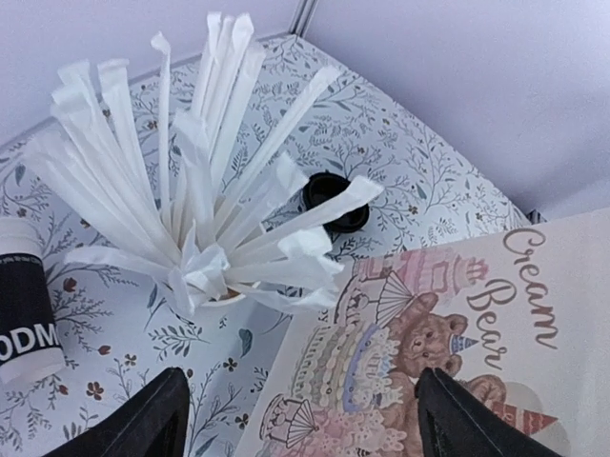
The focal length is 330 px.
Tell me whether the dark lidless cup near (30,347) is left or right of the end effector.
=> left
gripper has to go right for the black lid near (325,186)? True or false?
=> true
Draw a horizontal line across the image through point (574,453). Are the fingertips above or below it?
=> above
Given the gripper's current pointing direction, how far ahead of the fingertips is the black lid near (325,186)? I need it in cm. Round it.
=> 34 centimeters
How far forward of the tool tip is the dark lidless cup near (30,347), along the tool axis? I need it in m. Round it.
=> 0.05 meters
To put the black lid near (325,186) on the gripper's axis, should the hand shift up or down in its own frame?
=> down
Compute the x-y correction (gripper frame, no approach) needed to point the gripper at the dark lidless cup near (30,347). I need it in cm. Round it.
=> left: 20 centimeters; down: 7 centimeters
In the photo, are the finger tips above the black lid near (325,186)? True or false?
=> false
